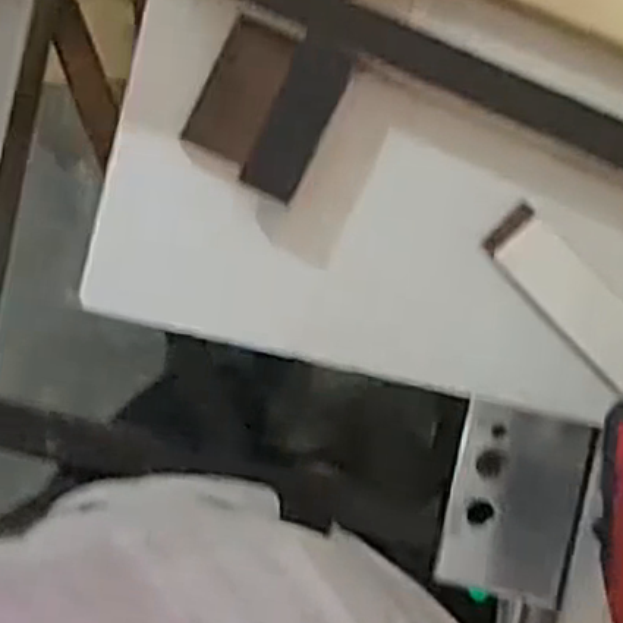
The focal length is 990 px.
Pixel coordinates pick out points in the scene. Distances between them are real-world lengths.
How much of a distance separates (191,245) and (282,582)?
22.3cm

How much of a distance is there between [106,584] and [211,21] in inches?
13.39

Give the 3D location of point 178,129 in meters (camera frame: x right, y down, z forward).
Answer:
(-0.078, -0.106, 0.571)

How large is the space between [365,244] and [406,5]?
144mm

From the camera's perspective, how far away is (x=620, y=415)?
510mm

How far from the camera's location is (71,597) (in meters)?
0.342

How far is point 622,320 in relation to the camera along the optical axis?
1.942 ft

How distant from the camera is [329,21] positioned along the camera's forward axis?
0.573 metres

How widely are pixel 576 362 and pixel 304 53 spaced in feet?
0.775

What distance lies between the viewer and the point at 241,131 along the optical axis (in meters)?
0.571

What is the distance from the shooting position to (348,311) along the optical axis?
0.599 m

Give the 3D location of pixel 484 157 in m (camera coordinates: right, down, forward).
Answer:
(0.099, -0.090, 0.591)

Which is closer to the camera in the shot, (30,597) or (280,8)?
(30,597)

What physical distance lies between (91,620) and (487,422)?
334 millimetres

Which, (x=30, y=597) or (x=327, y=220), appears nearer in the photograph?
(x=30, y=597)

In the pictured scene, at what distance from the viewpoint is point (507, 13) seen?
0.609m

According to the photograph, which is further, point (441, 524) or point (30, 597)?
point (441, 524)

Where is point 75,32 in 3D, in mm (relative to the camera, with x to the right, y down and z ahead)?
(-164, -193, 675)

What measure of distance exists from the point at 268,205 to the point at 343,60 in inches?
3.67

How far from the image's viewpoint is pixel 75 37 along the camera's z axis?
67.5 centimetres

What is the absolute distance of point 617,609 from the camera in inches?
18.79
